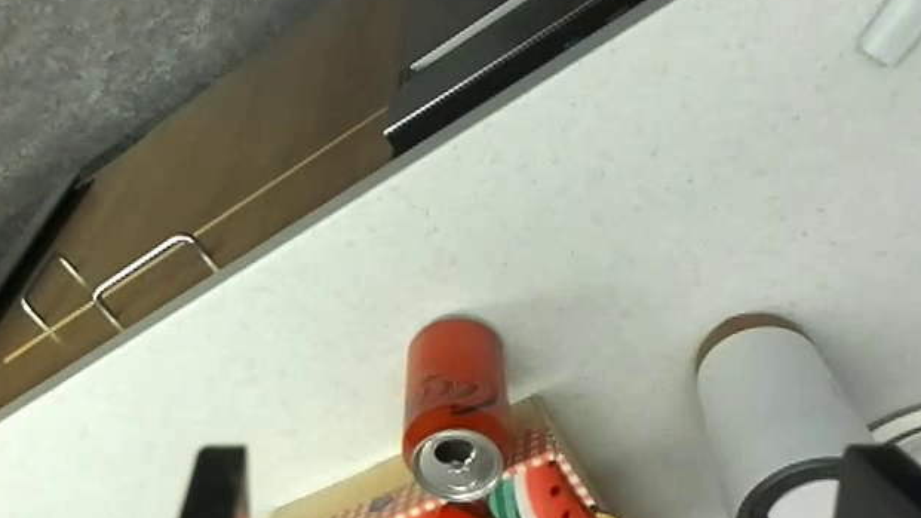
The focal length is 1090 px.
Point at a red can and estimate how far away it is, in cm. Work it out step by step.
Pixel: (459, 388)
Opposite edges: (407, 408), (507, 408)
Span in pixels = 507 - 407 = 100 px
Real span ≈ 6.2 cm
Distance = focal length · real span / span in pixels = 1090 · 6.2 / 100 = 67.6 cm
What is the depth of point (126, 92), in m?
1.718
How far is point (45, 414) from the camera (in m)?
0.828
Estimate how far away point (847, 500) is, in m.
0.158
